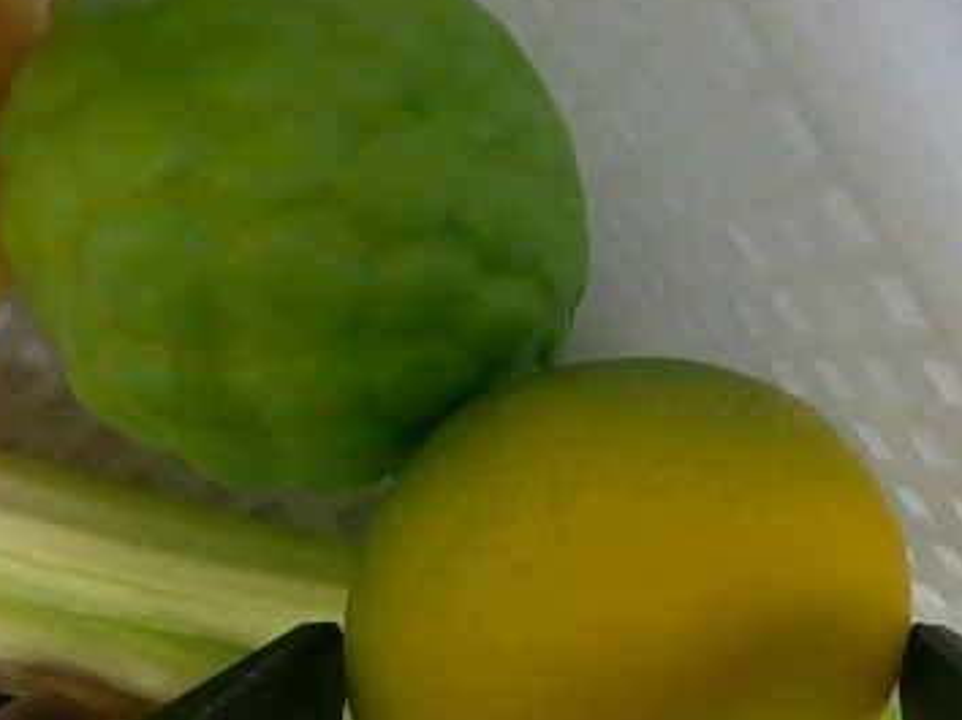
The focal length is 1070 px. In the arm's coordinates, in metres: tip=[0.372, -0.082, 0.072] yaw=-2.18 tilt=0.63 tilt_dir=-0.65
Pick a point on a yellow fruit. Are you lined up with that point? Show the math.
Yellow fruit: at (629, 599)
Spot straight below the gripper: (618, 652)
Error right in the image ~ 0.001 m
Error up in the image ~ 0.016 m
Image right, in the arm's axes = (cos(yaw), sin(yaw)) = (cos(-2.18), sin(-2.18)) = (-0.572, -0.820)
Image up, in the arm's axes = (-sin(yaw), cos(yaw)) = (0.820, -0.572)
Move = error right * image right + error up * image up = 0.001 * (-0.572, -0.820) + 0.016 * (0.820, -0.572) = (0.013, -0.010) m
Target = tip + move = (0.372, -0.082) + (0.013, -0.010) = (0.385, -0.092) m
Length of the move = sqrt(0.013**2 + (-0.010)**2) = 0.016 m
Lined up (within 0.02 m)? 0.016 < 0.02, so yes
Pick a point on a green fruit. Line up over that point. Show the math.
Green fruit: at (289, 216)
Spot straight below the gripper: (618, 652)
Error right in the image ~ -0.036 m
Error up in the image ~ 0.059 m
Image right, in the arm's axes = (cos(yaw), sin(yaw)) = (cos(-2.18), sin(-2.18)) = (-0.572, -0.820)
Image up, in the arm's axes = (-sin(yaw), cos(yaw)) = (0.820, -0.572)
Move = error right * image right + error up * image up = -0.036 * (-0.572, -0.820) + 0.059 * (0.820, -0.572) = (0.069, -0.004) m
Target = tip + move = (0.372, -0.082) + (0.069, -0.004) = (0.441, -0.086) m
Length of the move = sqrt(0.069**2 + (-0.004)**2) = 0.069 m
Lined up before the move (within 0.02 m)? 0.069 >= 0.02, so no
